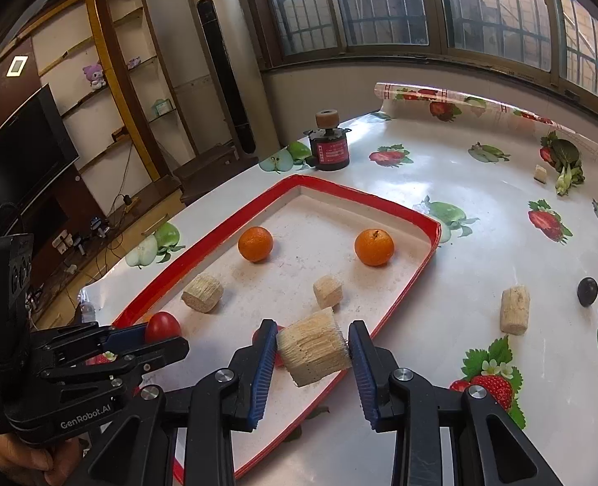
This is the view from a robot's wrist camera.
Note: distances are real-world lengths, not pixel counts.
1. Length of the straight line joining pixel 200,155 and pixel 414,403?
1778 mm
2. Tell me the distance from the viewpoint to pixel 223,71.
1463 mm
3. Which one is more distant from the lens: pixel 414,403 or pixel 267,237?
Pixel 267,237
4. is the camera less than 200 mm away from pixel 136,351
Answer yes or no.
Yes
